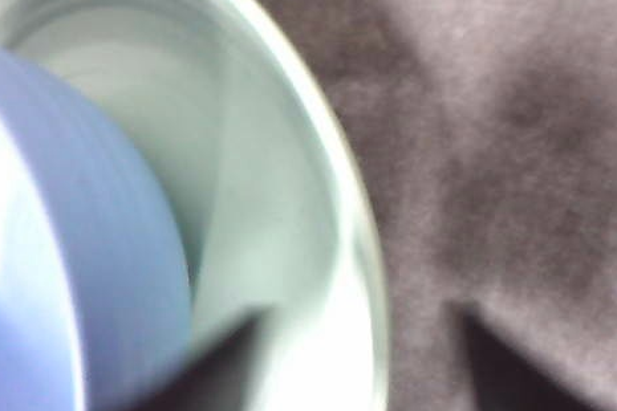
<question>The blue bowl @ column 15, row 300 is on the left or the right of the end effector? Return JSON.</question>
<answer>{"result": "left"}</answer>
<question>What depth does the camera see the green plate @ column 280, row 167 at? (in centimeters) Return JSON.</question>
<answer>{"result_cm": 15.2}</answer>
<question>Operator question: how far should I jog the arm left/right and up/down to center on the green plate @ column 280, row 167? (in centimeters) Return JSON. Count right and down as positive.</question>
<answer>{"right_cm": -2.0, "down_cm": -2.0}</answer>
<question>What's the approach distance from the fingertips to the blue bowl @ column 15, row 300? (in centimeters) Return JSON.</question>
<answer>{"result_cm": 4.8}</answer>
